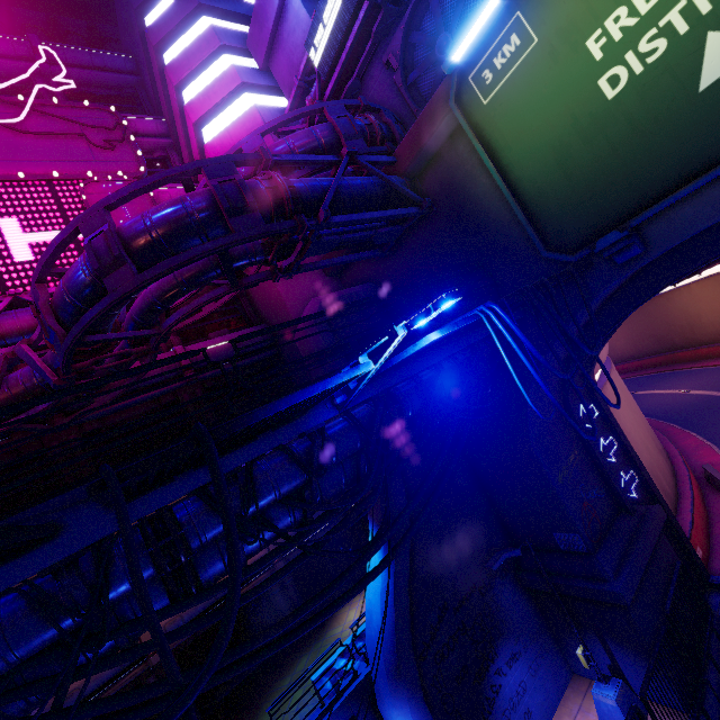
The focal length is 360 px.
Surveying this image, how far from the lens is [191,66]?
61.1 ft

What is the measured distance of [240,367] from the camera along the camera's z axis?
19000 millimetres

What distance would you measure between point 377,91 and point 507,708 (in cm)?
2291

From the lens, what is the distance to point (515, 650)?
1212cm

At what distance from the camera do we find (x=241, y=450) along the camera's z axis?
5.33 metres

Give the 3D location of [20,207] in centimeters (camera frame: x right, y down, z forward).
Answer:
(-1423, -639, 1510)

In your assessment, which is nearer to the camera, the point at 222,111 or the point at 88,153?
the point at 88,153

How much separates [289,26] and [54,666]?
2232cm

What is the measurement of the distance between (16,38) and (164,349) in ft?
59.2

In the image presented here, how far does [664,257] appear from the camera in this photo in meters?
9.70

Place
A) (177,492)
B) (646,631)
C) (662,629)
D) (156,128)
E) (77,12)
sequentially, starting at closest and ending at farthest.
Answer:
(177,492) < (662,629) < (646,631) < (156,128) < (77,12)

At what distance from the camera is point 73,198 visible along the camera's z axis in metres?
16.3

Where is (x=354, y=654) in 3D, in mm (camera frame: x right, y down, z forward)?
(-169, 9825, 12023)

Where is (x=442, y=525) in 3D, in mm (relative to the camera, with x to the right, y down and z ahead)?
(2864, 5747, 12469)

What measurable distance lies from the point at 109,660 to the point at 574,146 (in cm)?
1257

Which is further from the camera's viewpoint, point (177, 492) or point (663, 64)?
point (663, 64)

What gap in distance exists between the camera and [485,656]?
11.5 m

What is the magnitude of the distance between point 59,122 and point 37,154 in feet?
7.76

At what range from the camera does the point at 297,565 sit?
23.2ft

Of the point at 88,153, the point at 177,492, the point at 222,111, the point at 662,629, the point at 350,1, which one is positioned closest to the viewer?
the point at 177,492

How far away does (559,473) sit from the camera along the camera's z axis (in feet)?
39.0

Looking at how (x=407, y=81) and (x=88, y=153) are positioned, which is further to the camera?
(x=88, y=153)

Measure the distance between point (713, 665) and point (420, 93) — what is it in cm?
2039
